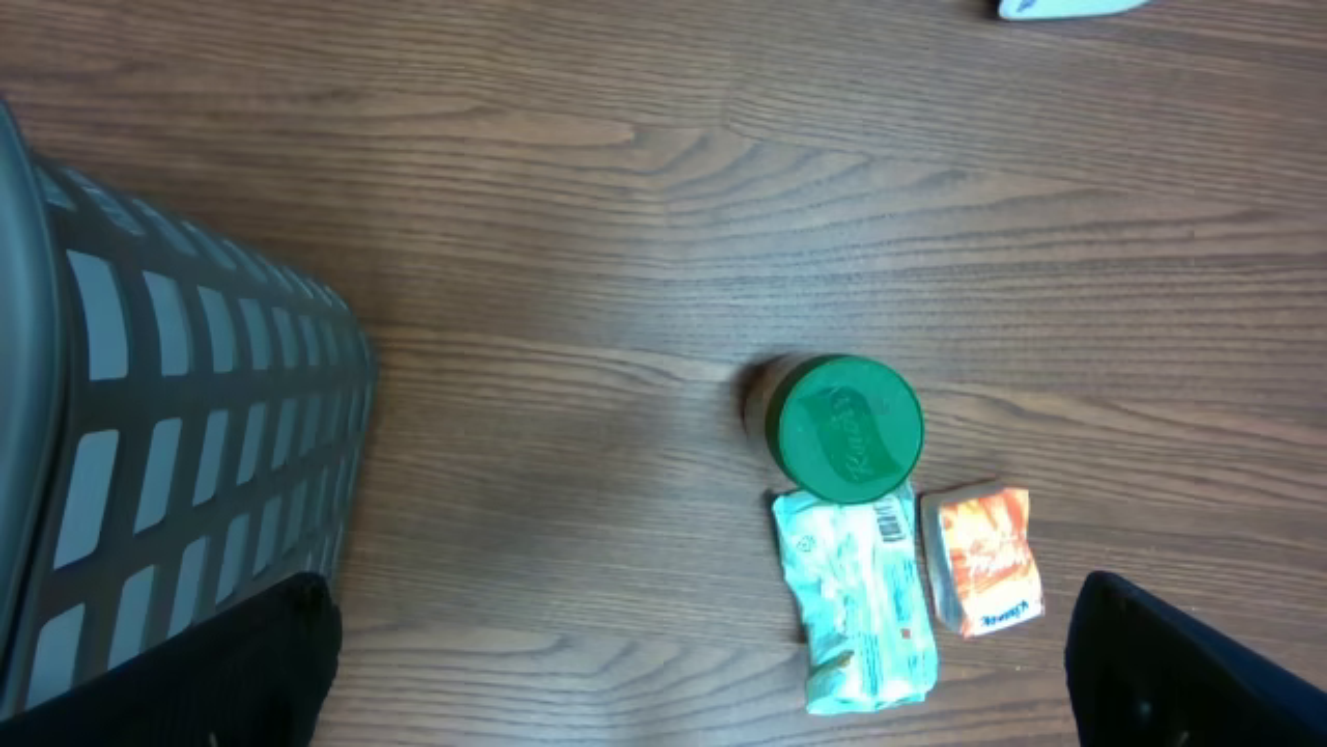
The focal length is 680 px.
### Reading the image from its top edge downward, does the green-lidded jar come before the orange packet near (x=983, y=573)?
Yes.

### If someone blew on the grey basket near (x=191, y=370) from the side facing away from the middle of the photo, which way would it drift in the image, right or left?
Right.

